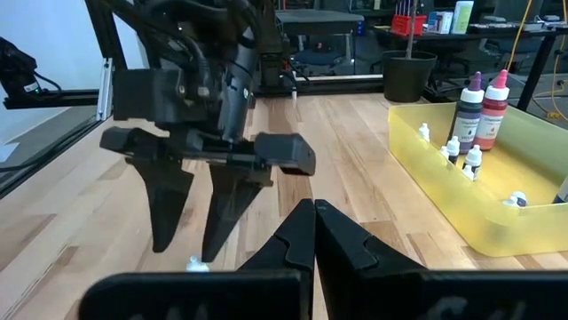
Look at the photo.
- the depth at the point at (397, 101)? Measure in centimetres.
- 69.1 cm.
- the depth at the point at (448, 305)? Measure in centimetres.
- 3.6 cm.
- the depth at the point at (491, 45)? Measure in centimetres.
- 307.8 cm.
